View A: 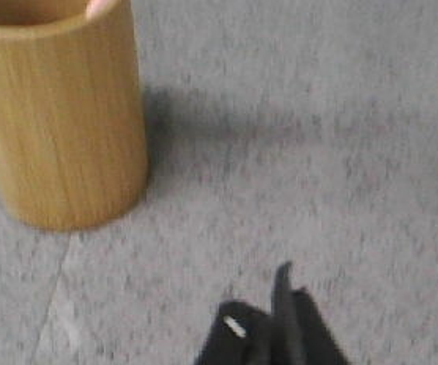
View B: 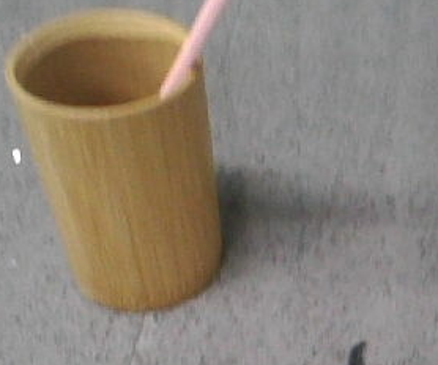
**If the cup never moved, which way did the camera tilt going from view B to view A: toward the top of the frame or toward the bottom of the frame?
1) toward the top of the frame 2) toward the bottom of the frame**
2) toward the bottom of the frame

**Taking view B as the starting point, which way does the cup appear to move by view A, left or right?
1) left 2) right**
1) left

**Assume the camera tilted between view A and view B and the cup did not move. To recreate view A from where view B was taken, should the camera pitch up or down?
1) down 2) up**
1) down

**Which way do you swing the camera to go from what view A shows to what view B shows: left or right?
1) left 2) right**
1) left

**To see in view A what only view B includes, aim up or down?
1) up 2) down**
1) up

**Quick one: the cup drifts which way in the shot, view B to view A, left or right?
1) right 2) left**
2) left

